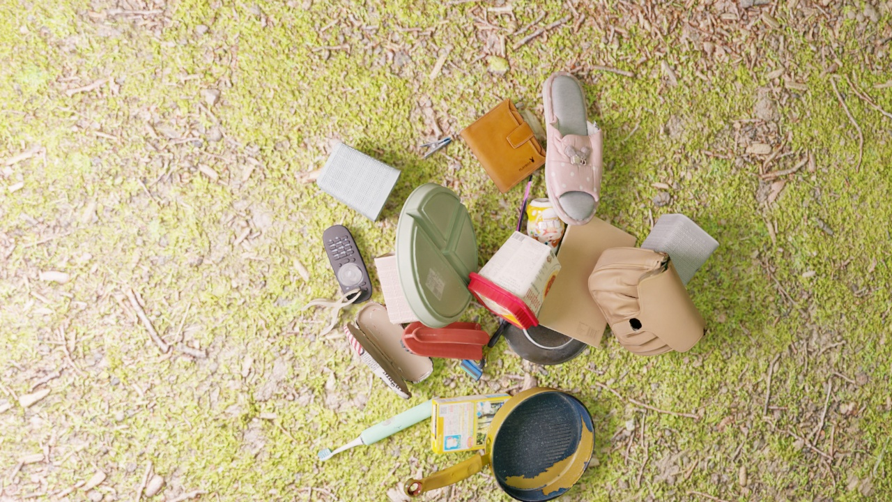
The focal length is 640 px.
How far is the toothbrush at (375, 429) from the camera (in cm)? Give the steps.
Edge pixels: (319, 459), (431, 407)
True size across the view ≈ 20.9 cm
Size in the image = √((431 − 319)² + (459 − 407)²) = 123 px
Distance = focal length × true size / size in the image = 640 × 20.9 / 123 = 108.7 cm
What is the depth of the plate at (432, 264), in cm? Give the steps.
Edge pixels: (437, 184), (437, 328)
True size across the view ≈ 22.6 cm
Size in the image = 328 − 184 = 144 px
Distance = focal length × true size / size in the image = 640 × 22.6 / 144 = 100.4 cm
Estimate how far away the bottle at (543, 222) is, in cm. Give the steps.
Edge pixels: (534, 199), (555, 253)
True size across the view ≈ 10.1 cm
Size in the image = √((555 − 534)² + (253 − 199)²) = 58 px
Distance = focal length × true size / size in the image = 640 × 10.1 / 58 = 111.4 cm
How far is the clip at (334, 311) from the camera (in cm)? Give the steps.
Edge pixels: (301, 310), (361, 290)
True size across the view ≈ 10.4 cm
Size in the image = √((361 − 301)² + (310 − 290)²) = 63 px
Distance = focal length × true size / size in the image = 640 × 10.4 / 63 = 105.7 cm
